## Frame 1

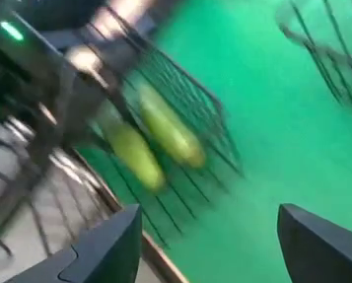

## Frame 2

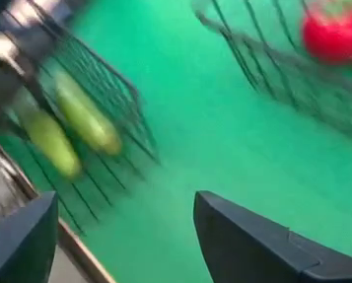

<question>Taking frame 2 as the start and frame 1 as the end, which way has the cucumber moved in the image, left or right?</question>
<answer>right</answer>
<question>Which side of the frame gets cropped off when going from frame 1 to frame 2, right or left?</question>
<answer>left</answer>
